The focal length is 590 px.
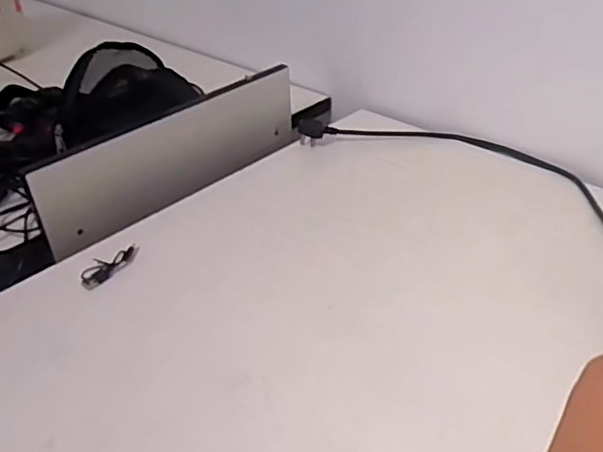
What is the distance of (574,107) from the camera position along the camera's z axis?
755 mm

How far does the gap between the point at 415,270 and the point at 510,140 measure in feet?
0.986

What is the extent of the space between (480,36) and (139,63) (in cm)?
48.7

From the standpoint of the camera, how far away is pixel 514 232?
2.110 feet

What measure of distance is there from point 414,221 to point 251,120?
0.996 ft

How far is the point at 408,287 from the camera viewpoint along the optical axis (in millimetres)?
575

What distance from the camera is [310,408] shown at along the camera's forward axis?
47.8cm

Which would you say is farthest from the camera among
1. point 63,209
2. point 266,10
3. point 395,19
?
point 266,10

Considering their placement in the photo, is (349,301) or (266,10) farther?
(266,10)

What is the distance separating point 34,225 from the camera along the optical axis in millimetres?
677

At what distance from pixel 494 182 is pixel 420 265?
0.189 metres

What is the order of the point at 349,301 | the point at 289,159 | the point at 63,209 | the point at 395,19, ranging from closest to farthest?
the point at 349,301 → the point at 63,209 → the point at 289,159 → the point at 395,19

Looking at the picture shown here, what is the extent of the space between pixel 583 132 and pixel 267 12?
72.4 cm

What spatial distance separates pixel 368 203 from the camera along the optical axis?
26.69 inches

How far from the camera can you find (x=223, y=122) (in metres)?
0.800

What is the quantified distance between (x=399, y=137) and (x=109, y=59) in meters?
0.410

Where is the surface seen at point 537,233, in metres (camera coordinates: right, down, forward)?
(0.256, 0.007, 0.641)

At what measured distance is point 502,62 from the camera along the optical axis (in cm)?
81.0

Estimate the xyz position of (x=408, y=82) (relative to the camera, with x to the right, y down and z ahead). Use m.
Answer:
(0.157, -0.211, 0.854)

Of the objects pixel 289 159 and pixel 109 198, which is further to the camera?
pixel 289 159

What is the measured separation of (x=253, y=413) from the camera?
0.471 meters

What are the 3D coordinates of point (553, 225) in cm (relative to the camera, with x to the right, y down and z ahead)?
(27.7, -0.1, 65.0)

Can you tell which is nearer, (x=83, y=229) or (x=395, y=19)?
(x=83, y=229)
